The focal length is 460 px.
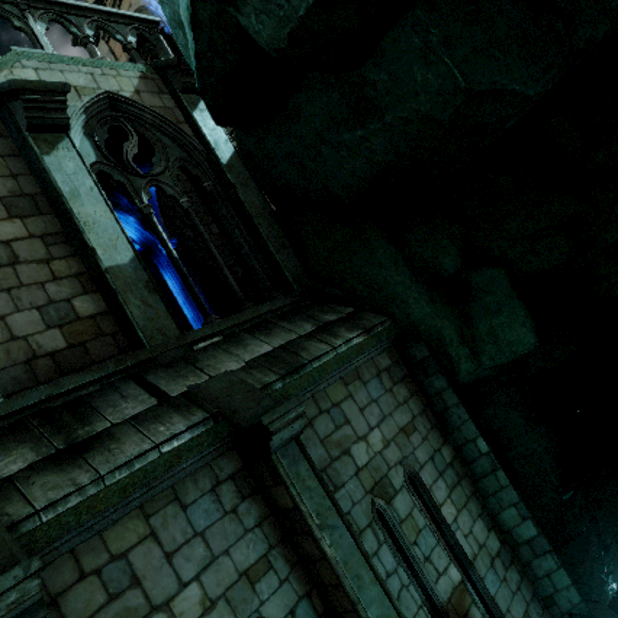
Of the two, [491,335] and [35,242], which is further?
[491,335]

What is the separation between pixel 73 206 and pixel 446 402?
6.80 meters

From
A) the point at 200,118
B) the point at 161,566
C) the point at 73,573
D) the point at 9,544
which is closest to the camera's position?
the point at 9,544

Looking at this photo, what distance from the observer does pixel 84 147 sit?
25.3 ft

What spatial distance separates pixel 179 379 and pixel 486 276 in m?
5.53

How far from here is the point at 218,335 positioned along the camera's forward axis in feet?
23.1

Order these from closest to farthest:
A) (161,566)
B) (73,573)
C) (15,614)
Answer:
(15,614), (73,573), (161,566)

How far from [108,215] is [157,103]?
3238 millimetres

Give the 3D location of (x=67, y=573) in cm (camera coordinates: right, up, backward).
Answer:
(-221, -244, -393)

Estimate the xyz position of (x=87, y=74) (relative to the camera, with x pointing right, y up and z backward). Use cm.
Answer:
(-379, 393, -824)

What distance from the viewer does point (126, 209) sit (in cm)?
1077

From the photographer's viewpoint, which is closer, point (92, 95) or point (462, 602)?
point (462, 602)

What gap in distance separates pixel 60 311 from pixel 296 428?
3.55m

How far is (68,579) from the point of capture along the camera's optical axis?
3.92 meters

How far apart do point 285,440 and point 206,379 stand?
1.40 m

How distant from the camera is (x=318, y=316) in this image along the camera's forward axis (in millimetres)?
8127

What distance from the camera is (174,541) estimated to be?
4.62 m

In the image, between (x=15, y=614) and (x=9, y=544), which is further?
(x=9, y=544)

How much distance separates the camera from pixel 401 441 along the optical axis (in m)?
7.48

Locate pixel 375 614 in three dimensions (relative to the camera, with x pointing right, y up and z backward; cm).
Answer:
(76, -353, -503)

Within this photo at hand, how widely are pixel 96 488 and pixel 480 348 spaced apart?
664 centimetres

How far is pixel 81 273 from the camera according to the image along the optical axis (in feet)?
21.6

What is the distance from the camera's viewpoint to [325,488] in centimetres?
542
